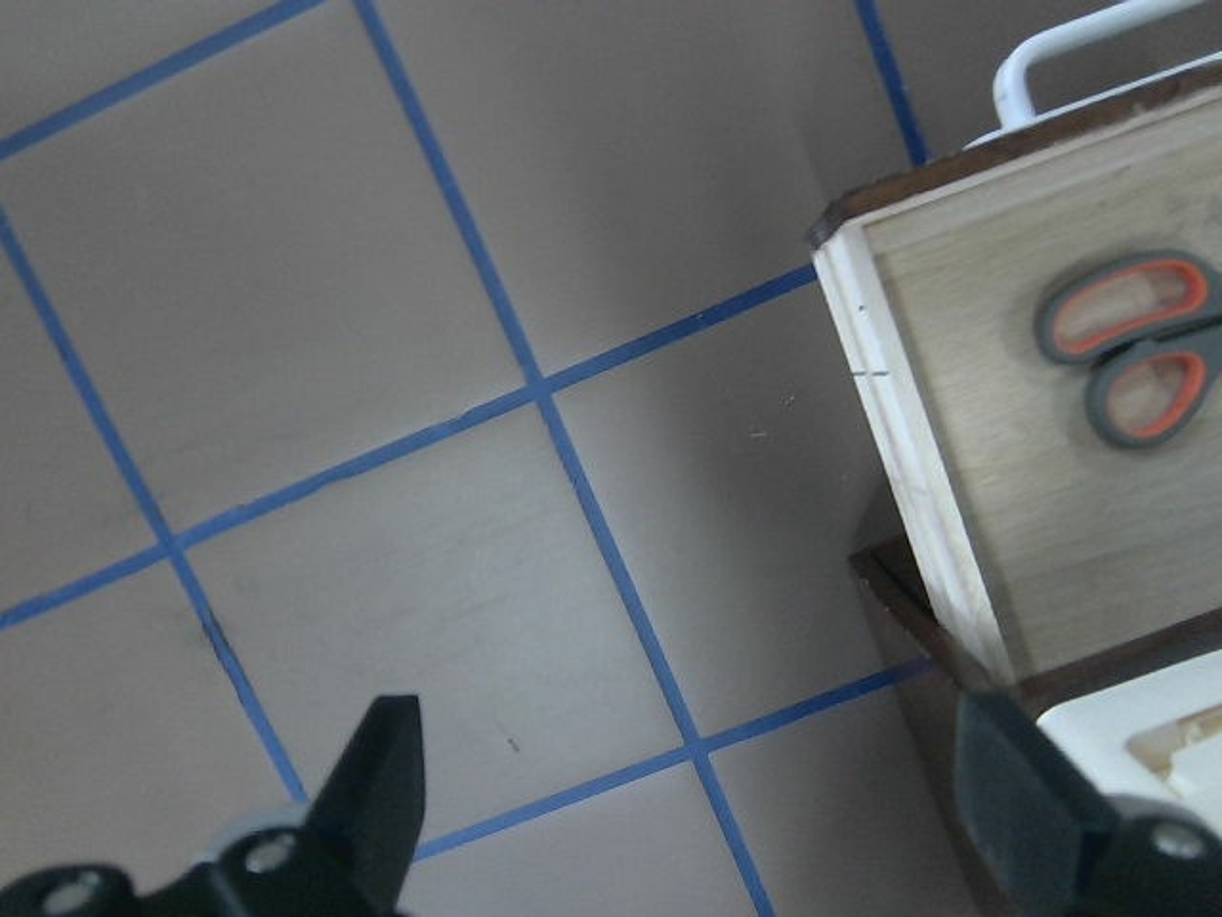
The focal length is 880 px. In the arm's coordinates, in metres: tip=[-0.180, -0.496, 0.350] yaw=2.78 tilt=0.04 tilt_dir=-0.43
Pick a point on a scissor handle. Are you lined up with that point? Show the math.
Scissor handle: at (1148, 295)
Going straight down, the gripper lands at: (663, 496)
Error right in the picture ≈ 0.201 m
Error up in the picture ≈ 0.104 m
Picture right, in the arm's axes = (cos(yaw), sin(yaw)) = (cos(2.78), sin(2.78)) = (-0.935, 0.354)
Picture up, in the arm's axes = (-sin(yaw), cos(yaw)) = (-0.354, -0.935)
Move = error right · picture right + error up · picture up = 0.201 · (-0.935, 0.354) + 0.104 · (-0.354, -0.935) = (-0.225, -0.026) m
New position = tip + move = (-0.180, -0.496) + (-0.225, -0.026) = (-0.405, -0.522) m
Length of the move = √((-0.225)² + (-0.026)²) = 0.226 m
Lined up (within 0.02 m)? 0.226 ≥ 0.02, so no
